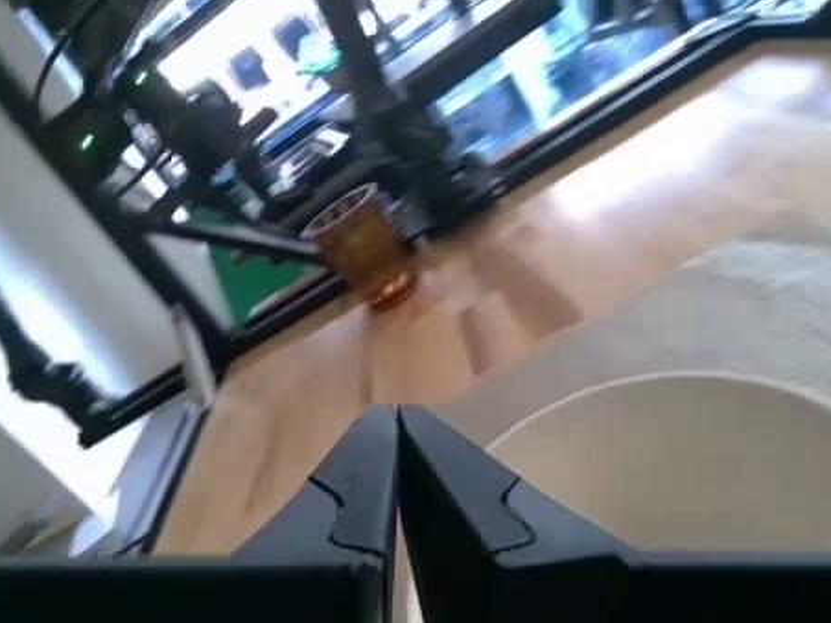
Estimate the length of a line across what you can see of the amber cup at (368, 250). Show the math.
Physical size ≈ 7.4 cm
Opposite edges: (341, 274), (394, 228)
Apparent size = √((394 - 341)² + (274 - 228)²) = 70 px
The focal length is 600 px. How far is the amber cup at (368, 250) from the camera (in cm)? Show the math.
Distance = focal length × physical size / apparent size = 600 × 7.4 / 70 = 63.4 cm
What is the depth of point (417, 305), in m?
0.607
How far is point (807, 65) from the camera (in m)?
0.528
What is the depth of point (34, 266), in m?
2.887
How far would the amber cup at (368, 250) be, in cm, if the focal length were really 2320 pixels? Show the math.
Distance = focal length × physical size / apparent size = 2320 × 7.4 / 70 = 245.3 cm
